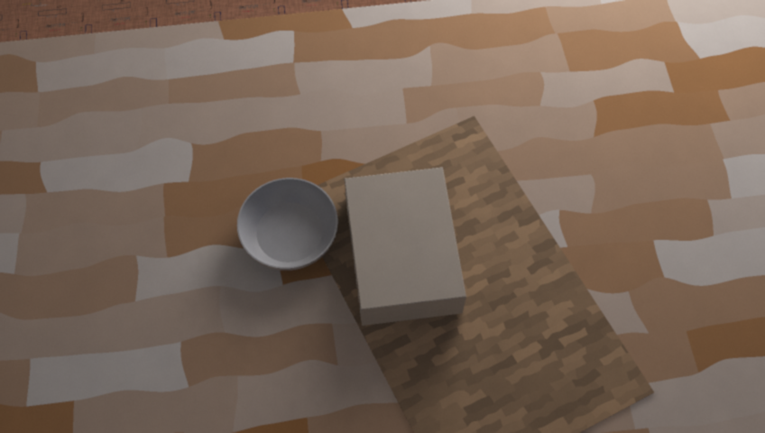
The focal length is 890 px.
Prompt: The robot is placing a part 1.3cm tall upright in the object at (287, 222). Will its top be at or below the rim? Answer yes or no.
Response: Yes

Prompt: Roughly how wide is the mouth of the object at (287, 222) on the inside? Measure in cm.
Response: 11.3cm

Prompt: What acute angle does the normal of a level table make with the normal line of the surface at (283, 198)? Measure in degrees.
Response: 40 degrees

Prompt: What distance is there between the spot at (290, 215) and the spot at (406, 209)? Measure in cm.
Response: 14.6cm

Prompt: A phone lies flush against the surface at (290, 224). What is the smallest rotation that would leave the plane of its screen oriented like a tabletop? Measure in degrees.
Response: 0 degrees

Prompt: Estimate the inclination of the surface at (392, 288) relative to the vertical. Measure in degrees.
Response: 90 degrees

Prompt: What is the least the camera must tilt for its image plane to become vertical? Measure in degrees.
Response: 64 degrees

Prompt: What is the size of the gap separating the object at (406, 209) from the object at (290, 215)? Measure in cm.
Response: 1.3cm

